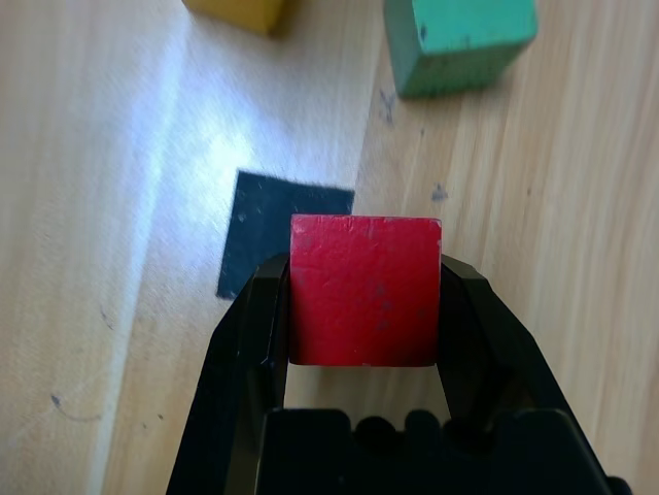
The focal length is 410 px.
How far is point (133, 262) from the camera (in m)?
0.168
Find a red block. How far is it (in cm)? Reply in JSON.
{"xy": [365, 272], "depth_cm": 11.3}
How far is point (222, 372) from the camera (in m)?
0.079
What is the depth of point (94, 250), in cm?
16.8
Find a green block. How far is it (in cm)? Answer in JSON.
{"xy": [449, 45], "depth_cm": 13.6}
